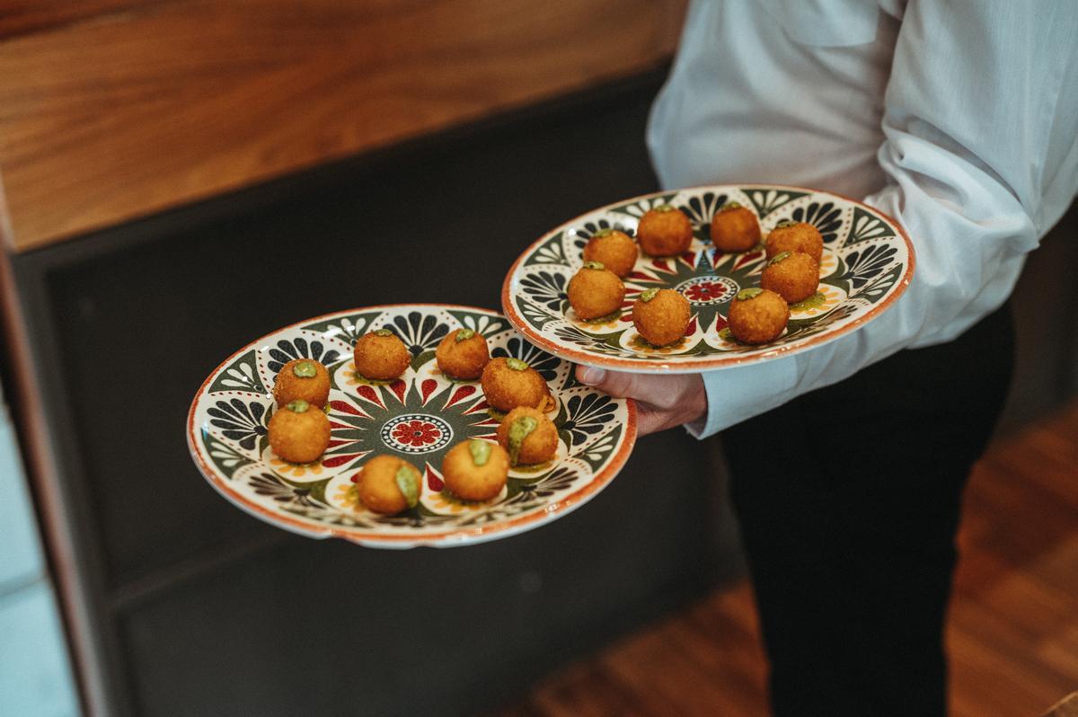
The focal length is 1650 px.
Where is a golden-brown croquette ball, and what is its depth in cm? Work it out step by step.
Location: (475, 469)
Edges: (442, 473), (508, 464)
Size in the image = sqrt((508 - 442)^2 + (473 - 464)^2) = 67 px
Real size: about 3.9 cm
Depth = focal length * real size / size in the image = 1650 * 3.9 / 67 = 96.0 cm
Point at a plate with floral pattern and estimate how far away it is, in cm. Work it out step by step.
Location: (398, 430)
Edges: (188, 424), (634, 440)
Size in the image = sqrt((634 - 188)^2 + (440 - 424)^2) = 446 px
Real size: about 27.5 cm
Depth = focal length * real size / size in the image = 1650 * 27.5 / 446 = 101.7 cm
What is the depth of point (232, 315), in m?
1.42
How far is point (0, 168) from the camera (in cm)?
126.2
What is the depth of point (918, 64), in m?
1.07
